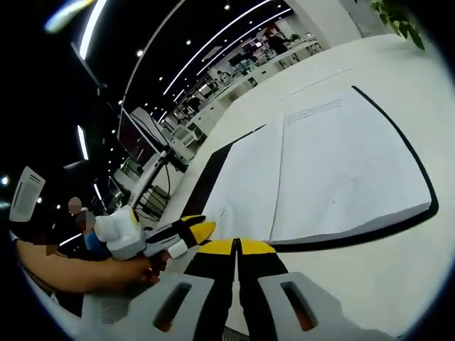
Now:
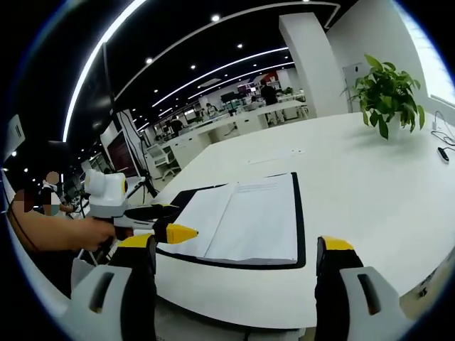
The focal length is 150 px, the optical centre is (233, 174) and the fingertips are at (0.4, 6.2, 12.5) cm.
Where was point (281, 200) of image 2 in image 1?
[360, 114]
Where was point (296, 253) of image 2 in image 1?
[428, 191]
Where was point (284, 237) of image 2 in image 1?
[403, 168]
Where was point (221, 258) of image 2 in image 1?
[308, 236]
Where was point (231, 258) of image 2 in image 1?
[328, 231]
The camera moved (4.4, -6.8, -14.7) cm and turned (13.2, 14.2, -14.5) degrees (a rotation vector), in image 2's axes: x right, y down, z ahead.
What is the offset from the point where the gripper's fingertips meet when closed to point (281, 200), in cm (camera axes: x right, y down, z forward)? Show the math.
Same point in image 1: (360, 114)
Lens distortion: too large to triangulate
Depth by eye ≈ 35.9 cm
Right of the camera ≈ 12.0 cm
Down from the camera ≈ 6.6 cm
Offset = (right, down, depth) - fingertips = (12.0, 6.6, 35.9) - (0.4, 6.2, 12.5) = (11.6, 0.4, 23.4) cm
Is that point where the fingertips would close? no
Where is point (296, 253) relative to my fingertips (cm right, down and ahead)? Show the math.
Same point in image 1: (428, 191)
Lens distortion: too large to triangulate
Depth by eye ≈ 21.7 cm
Right of the camera ≈ 10.8 cm
Down from the camera ≈ 13.8 cm
Offset = (right, down, depth) - fingertips = (10.8, 13.8, 21.7) - (0.4, 6.2, 12.5) = (10.4, 7.6, 9.2) cm
Is that point where the fingertips would close? no
